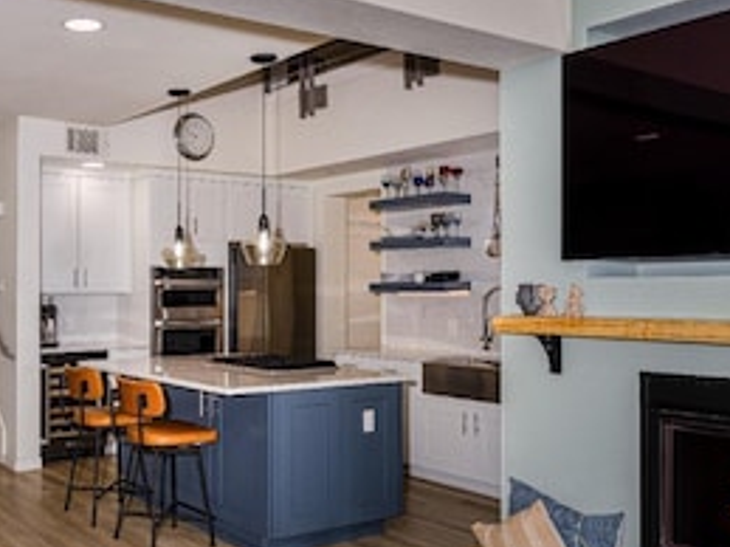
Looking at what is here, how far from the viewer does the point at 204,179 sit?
282 inches

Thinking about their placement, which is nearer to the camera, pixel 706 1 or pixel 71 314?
pixel 706 1

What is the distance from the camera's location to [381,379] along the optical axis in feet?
15.9

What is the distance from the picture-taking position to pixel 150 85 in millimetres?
5152

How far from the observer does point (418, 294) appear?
6957 millimetres

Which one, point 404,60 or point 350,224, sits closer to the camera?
point 404,60

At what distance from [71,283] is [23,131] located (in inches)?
54.3

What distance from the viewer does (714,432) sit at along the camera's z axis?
3.35 metres

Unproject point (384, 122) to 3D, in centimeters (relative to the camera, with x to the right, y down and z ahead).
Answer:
(9, -110, 630)

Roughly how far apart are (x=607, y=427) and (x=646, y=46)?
1458 mm

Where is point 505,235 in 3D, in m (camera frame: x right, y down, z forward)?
(0.58, -0.17, 3.99)

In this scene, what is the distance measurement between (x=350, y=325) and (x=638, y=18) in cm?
453

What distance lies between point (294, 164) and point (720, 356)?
4.32 m

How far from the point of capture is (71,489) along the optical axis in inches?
199

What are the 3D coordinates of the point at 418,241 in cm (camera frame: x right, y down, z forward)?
(34, -24, 665)

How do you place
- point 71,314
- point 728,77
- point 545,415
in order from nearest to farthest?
1. point 728,77
2. point 545,415
3. point 71,314

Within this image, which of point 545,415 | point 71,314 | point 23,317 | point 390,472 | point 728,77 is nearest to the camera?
point 728,77

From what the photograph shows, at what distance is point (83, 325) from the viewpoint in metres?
7.05

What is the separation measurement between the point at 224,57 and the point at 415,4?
5.70ft

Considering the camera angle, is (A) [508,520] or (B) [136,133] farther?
(B) [136,133]

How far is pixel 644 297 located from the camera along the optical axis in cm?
356

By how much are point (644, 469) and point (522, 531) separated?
51 cm

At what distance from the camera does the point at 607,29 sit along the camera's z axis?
12.2ft
